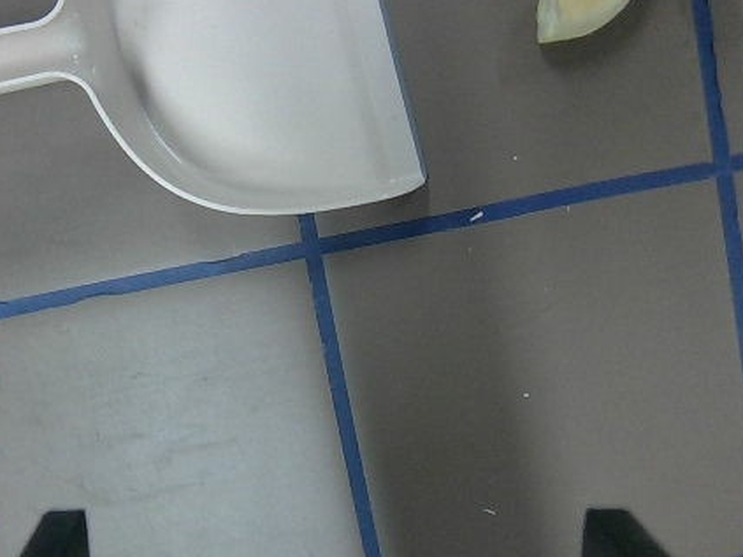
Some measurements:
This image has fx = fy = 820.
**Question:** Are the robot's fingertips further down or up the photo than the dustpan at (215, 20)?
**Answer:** Down.

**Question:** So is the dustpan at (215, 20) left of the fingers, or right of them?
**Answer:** left

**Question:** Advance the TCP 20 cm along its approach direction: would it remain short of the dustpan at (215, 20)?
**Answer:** Yes.

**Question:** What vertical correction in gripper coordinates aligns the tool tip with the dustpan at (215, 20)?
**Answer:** Up 14.0 cm.

